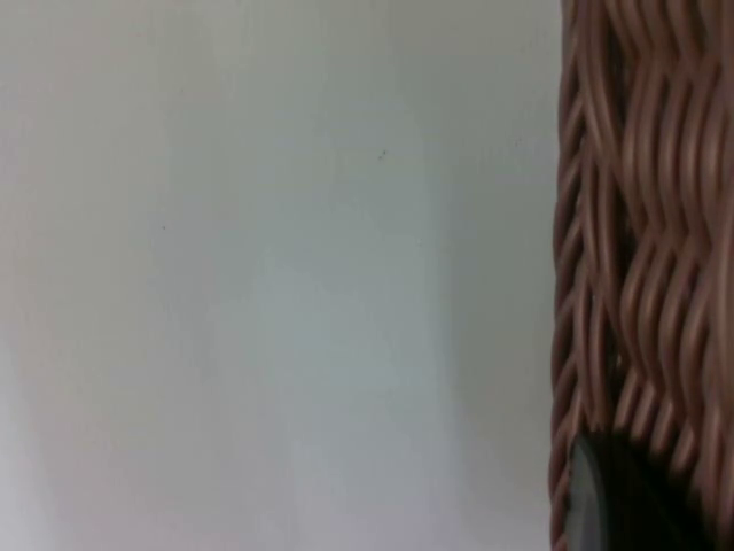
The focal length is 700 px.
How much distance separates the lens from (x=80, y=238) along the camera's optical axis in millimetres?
205

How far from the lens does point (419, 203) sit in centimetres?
24.5

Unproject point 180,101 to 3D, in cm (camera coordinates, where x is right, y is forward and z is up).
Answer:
(-5.5, 20.6, 5.4)

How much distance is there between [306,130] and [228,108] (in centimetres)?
2.5

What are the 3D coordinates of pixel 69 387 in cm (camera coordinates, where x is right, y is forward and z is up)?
(-8.9, 21.0, -2.9)

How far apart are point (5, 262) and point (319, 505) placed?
12.8 centimetres

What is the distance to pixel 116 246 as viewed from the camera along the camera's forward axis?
208 millimetres

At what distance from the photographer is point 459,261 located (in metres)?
0.26

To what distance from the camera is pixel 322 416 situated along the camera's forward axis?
243mm

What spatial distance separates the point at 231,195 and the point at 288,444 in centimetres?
8.6

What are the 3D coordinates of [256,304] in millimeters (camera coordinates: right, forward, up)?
(-37, 225, -5)

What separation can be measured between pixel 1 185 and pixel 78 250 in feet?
0.09

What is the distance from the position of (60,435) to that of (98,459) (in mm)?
14

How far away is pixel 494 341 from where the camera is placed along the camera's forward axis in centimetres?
26.8

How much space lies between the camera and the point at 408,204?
0.24 m

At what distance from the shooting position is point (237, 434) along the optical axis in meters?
0.23

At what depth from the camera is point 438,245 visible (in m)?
0.25

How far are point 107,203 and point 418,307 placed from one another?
0.358ft
